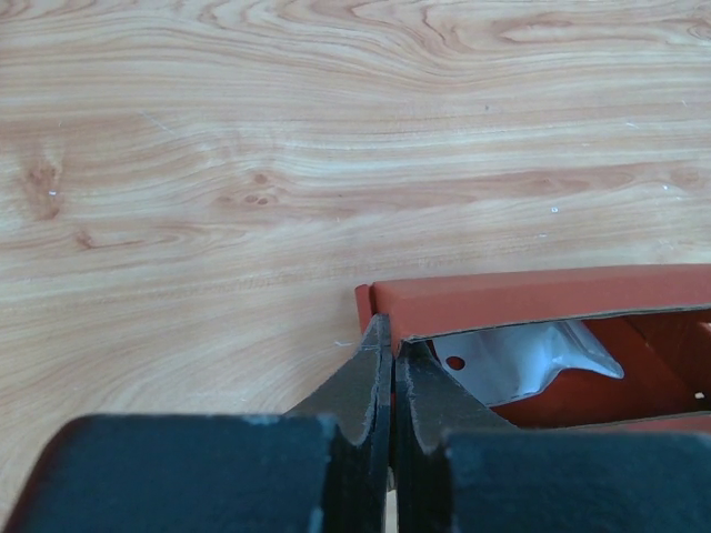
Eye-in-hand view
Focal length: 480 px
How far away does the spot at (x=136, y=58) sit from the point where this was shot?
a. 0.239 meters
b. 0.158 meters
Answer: a
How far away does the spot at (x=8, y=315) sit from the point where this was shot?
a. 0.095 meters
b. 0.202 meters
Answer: b
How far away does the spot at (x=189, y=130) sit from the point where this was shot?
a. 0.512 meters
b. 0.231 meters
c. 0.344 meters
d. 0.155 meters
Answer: b
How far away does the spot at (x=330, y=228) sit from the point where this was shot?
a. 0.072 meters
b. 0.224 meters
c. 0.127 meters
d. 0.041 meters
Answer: b
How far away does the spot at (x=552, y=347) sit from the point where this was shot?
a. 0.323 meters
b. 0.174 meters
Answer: b
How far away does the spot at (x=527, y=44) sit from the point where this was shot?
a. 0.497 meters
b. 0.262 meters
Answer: b
